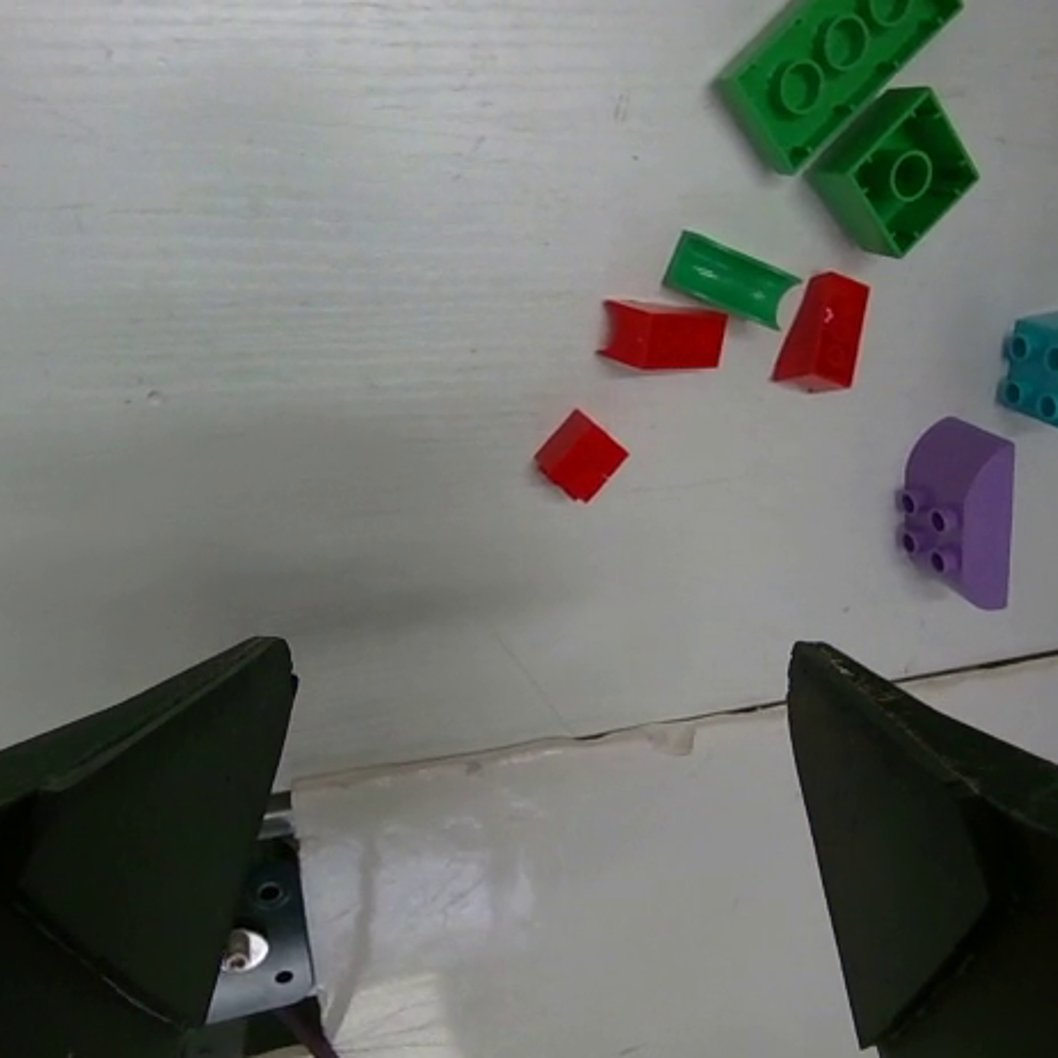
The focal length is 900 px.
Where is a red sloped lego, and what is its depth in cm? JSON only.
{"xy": [816, 360], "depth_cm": 26.8}
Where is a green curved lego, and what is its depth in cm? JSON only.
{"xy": [717, 275], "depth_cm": 25.4}
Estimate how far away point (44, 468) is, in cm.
23.0
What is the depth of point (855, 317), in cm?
27.0
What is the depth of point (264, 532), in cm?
25.5
